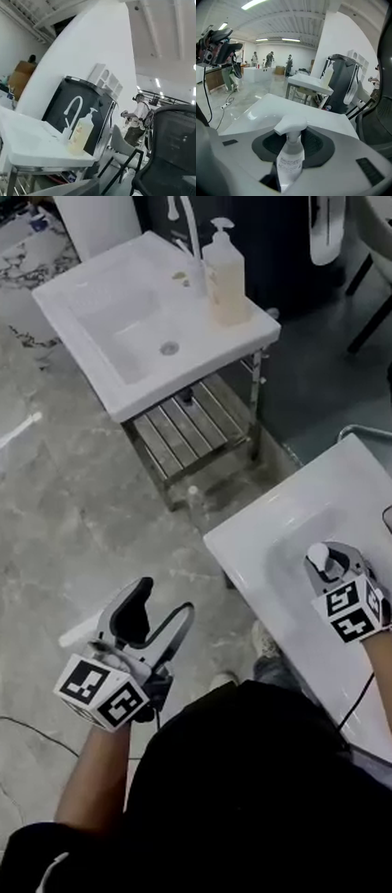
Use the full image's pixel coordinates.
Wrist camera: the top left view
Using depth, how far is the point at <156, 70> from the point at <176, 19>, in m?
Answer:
About 3.112 m, straight-line.
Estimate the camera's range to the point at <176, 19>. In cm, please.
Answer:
About 437.7 cm.
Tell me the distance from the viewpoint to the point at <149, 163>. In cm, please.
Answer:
It's about 74.3 cm away.
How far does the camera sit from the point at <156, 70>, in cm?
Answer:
Looks like 682.2 cm.
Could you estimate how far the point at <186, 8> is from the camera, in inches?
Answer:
It's 145.4 in away.
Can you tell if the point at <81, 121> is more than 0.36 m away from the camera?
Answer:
Yes
